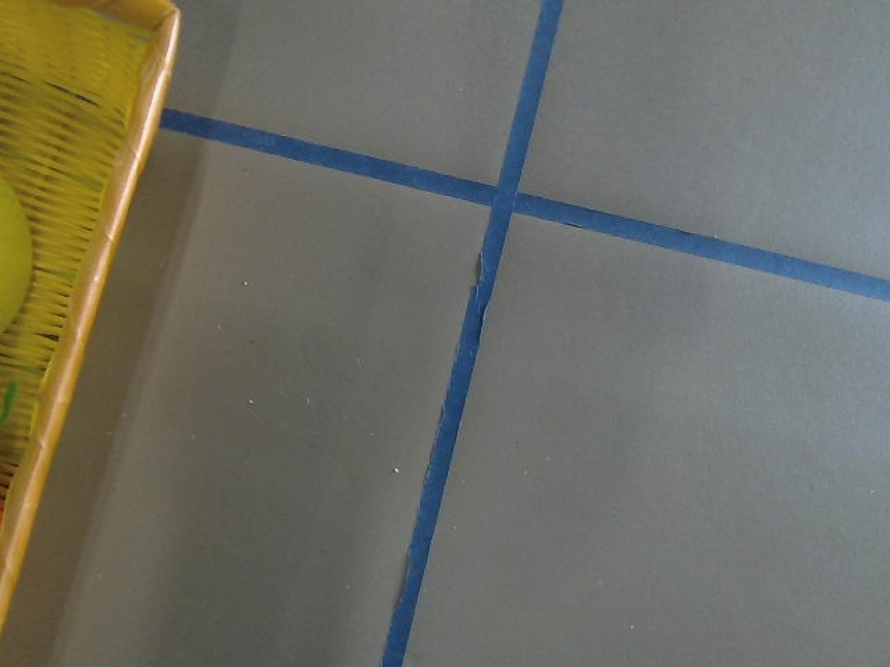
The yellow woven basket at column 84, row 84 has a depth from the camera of 29.2 centimeters.
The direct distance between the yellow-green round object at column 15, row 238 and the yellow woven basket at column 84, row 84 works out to 7.7 centimeters.
